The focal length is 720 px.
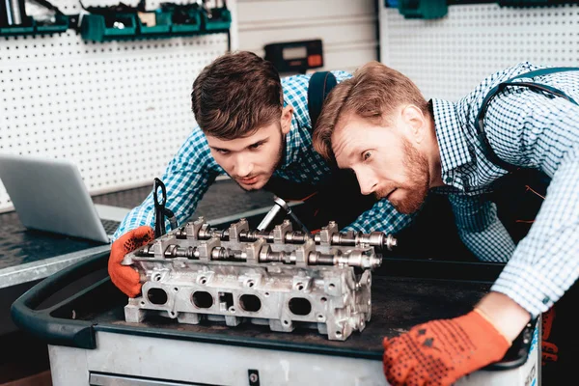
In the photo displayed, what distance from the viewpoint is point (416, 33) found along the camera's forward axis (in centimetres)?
318

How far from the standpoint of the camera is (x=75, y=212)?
1938 millimetres

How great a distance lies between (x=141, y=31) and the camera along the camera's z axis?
8.15 feet

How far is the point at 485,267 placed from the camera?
4.88 ft

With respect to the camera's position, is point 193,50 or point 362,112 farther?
point 193,50

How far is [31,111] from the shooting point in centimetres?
240

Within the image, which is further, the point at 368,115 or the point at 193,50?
the point at 193,50

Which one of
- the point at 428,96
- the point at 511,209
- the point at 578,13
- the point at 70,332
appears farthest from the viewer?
the point at 428,96

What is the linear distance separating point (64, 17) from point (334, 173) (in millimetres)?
1044

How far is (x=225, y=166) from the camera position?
5.77ft

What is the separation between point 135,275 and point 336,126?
53 centimetres

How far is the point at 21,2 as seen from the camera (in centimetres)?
222

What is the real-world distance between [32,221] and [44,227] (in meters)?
0.06

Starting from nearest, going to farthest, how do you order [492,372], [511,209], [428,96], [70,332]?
1. [492,372]
2. [70,332]
3. [511,209]
4. [428,96]

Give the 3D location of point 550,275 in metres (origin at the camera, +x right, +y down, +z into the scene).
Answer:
(0.40, 0.13, 1.09)

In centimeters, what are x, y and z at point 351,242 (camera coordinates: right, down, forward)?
(12, 9, 134)

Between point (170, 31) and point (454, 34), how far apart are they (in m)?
1.21

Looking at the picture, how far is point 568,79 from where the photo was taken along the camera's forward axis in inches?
56.4

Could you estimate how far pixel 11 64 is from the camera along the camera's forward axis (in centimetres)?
233

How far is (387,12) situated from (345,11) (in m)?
0.20

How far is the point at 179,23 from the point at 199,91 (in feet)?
3.25

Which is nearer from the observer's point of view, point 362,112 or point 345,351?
point 345,351

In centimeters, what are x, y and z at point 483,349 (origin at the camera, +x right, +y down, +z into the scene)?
(29, 23, 105)
